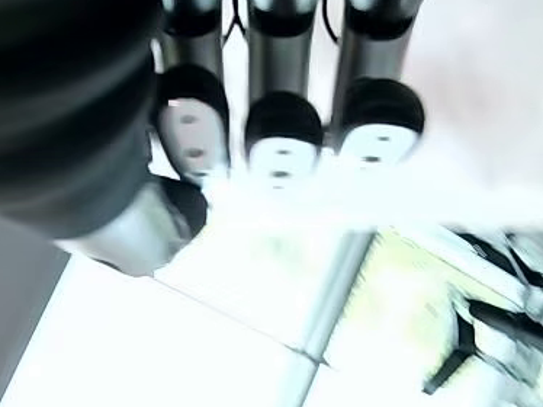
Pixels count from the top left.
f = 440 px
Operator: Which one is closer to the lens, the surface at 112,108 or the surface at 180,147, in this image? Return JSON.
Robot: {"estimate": "surface at 112,108"}
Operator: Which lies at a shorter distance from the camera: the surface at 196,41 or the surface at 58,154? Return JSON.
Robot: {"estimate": "surface at 58,154"}
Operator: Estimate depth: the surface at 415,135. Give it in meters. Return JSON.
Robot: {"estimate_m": 0.101}
